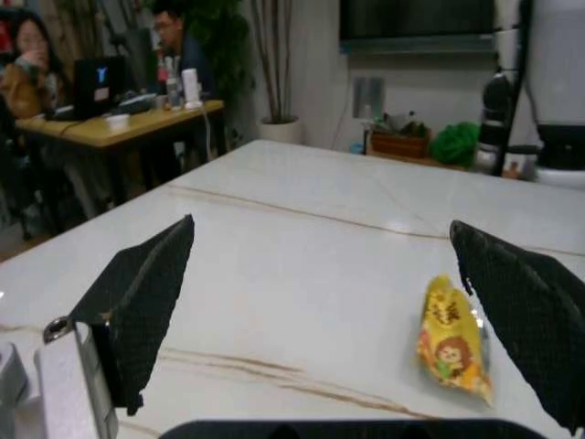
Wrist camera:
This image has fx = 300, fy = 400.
1. The spot at pixel x=37, y=178 — depth? Answer in metres. Answer in a sentence.
Seen from the camera, the spot at pixel x=37, y=178 lies at a depth of 1.84 m.
2. How far away does the spot at pixel x=325, y=31 sit from the point where this was shot? Answer in metres. Answer in a sentence.
The spot at pixel x=325, y=31 appears at a camera distance of 2.39 m.
3. how far is it the spot at pixel x=281, y=86 to the yellow wrapper near x=452, y=342
Answer in metres. Answer in a sentence.
A string stretched from the spot at pixel x=281, y=86 to the yellow wrapper near x=452, y=342 would measure 2.58 m.
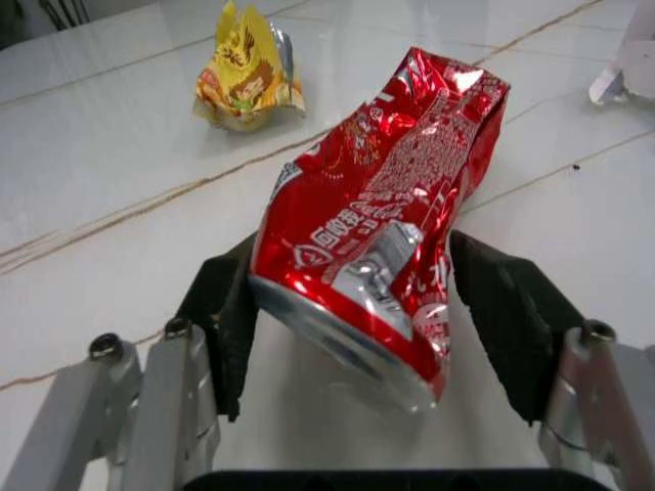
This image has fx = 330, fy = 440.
4. The crushed red metal can near x=384, y=219 — depth? Answer in metres. Answer in a sentence.
Seen from the camera, the crushed red metal can near x=384, y=219 lies at a depth of 0.11 m.
5. How far away does the spot at pixel x=136, y=330 sit from the point where this was shot? Answer in metres. Answer in a sentence.
The spot at pixel x=136, y=330 appears at a camera distance of 0.15 m.
6. how far is it the spot at pixel x=606, y=174 to the crushed red metal can near x=384, y=219
Answer in metres. Answer in a sentence.
A string stretched from the spot at pixel x=606, y=174 to the crushed red metal can near x=384, y=219 would measure 0.12 m.
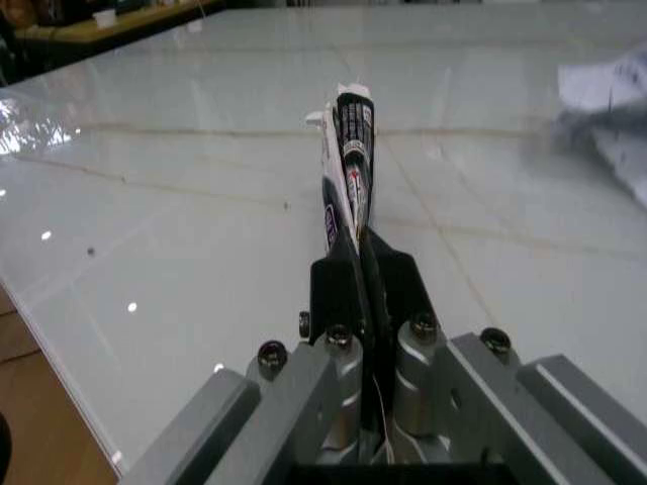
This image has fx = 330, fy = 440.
7. The flattened wrapper near x=347, y=152 — depth? Answer in metres. Answer in a sentence.
Seen from the camera, the flattened wrapper near x=347, y=152 lies at a depth of 0.16 m.
8. How far away does the spot at pixel x=74, y=357 sit from the point where this was shot? Answer in metres. Answer in a sentence.
The spot at pixel x=74, y=357 appears at a camera distance of 0.22 m.
9. how far is it the flattened wrapper near x=347, y=152 to the spot at pixel x=524, y=150
Answer in metres. Answer in a sentence.
A string stretched from the flattened wrapper near x=347, y=152 to the spot at pixel x=524, y=150 would measure 0.26 m.
